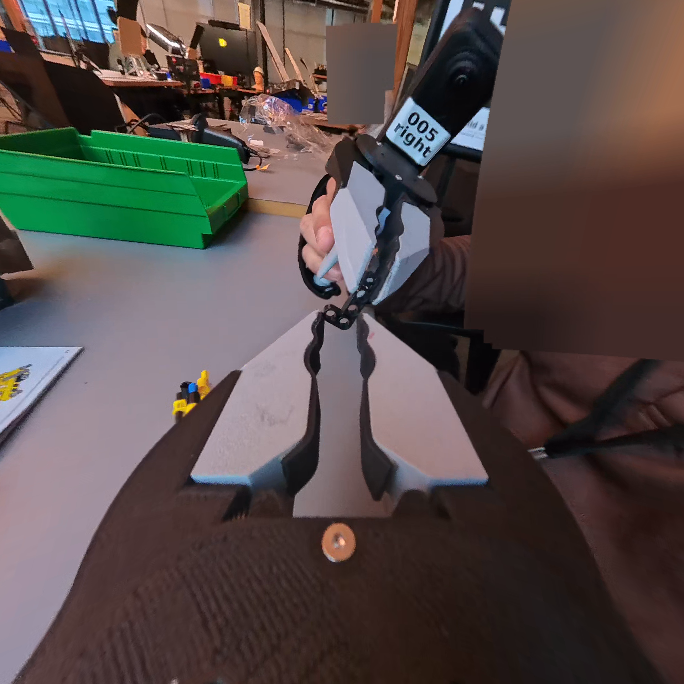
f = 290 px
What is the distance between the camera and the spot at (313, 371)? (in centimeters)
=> around 11.0 centimeters
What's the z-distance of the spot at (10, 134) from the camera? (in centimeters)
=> around 39.9 centimeters
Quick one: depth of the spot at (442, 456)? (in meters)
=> around 0.068 meters
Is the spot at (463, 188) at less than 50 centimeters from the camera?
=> nope
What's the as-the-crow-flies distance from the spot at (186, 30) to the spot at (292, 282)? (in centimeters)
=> around 738.8 centimeters
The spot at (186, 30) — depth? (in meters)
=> around 4.900 meters
